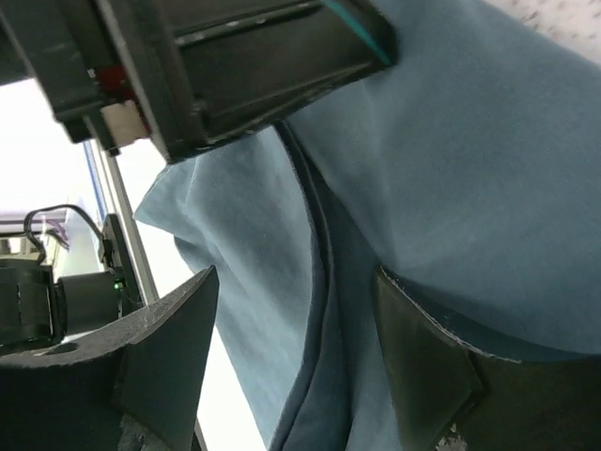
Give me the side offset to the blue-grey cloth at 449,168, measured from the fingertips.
5.2 cm to the right

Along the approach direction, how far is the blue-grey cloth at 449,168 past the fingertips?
1.3 cm

